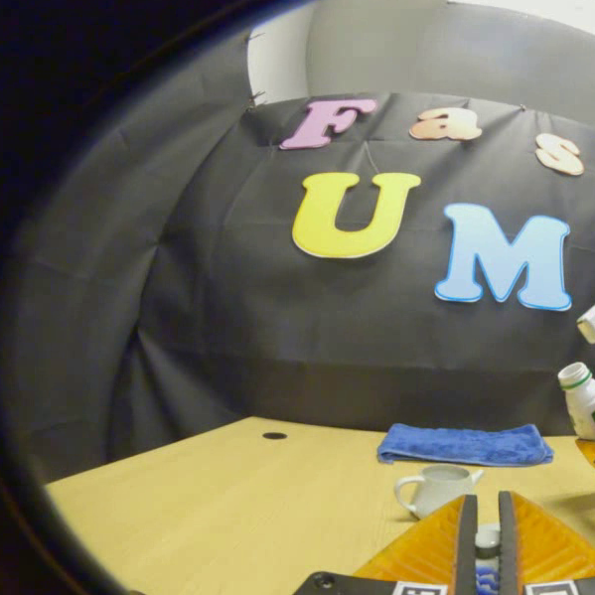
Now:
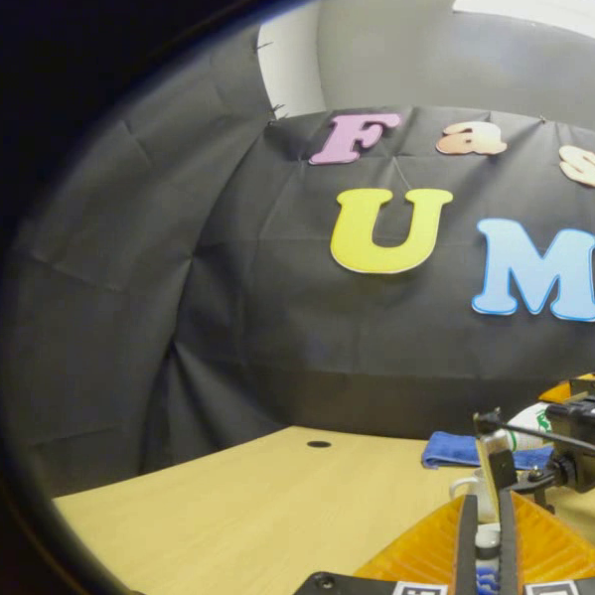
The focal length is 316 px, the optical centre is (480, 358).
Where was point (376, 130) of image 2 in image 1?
[351, 115]
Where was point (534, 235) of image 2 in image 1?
[504, 222]
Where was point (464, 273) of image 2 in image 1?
[428, 259]
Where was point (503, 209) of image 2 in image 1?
[472, 194]
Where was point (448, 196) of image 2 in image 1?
[416, 180]
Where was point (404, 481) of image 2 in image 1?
[360, 475]
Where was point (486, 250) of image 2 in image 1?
[452, 236]
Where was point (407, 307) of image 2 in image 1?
[368, 293]
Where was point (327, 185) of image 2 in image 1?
[295, 169]
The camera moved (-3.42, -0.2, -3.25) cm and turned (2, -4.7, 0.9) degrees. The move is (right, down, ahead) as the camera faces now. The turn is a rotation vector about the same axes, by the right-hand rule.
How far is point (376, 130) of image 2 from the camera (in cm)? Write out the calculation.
Same point in image 1: (351, 115)
Lens distortion: too large to triangulate
Depth by eye ≈ 87.6 cm
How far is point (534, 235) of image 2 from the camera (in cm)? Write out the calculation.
Same point in image 1: (504, 222)
Lens distortion: too large to triangulate
Depth by eye ≈ 88.8 cm
